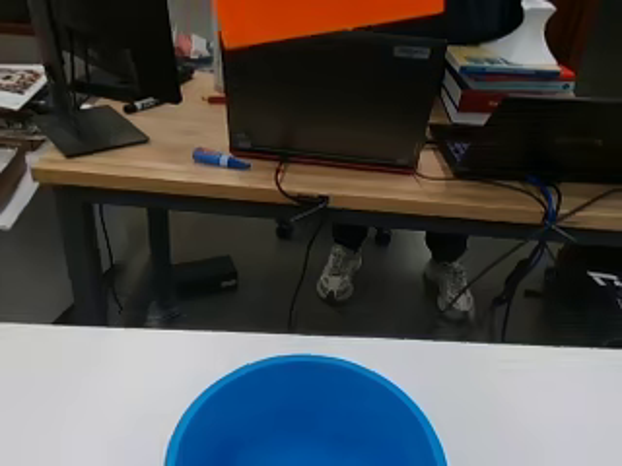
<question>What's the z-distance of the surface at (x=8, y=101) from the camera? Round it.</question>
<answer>The depth of the surface at (x=8, y=101) is 1.5 m.</answer>
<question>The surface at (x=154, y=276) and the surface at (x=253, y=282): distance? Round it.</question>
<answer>The actual distance between the surface at (x=154, y=276) and the surface at (x=253, y=282) is close to 0.4 m.</answer>
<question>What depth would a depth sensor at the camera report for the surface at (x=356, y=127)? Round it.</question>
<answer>The distance between the camera and the surface at (x=356, y=127) comes out to 1.1 m.</answer>
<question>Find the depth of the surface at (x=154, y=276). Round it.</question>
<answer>From the lens, the surface at (x=154, y=276) is about 1.8 m away.</answer>
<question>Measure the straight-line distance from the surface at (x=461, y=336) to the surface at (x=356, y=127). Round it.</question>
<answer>The segment joining the surface at (x=461, y=336) and the surface at (x=356, y=127) has a length of 1.1 m.</answer>
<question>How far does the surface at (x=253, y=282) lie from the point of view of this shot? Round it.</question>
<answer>The picture puts the surface at (x=253, y=282) at a depth of 2.1 m.</answer>
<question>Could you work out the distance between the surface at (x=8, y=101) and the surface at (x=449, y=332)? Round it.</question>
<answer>The Euclidean distance from the surface at (x=8, y=101) to the surface at (x=449, y=332) measures 1.4 m.</answer>
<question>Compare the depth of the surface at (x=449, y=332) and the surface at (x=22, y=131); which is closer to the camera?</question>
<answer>Comparing the surface at (x=449, y=332) and the surface at (x=22, y=131), the smaller distance from the camera belongs to the surface at (x=22, y=131).</answer>
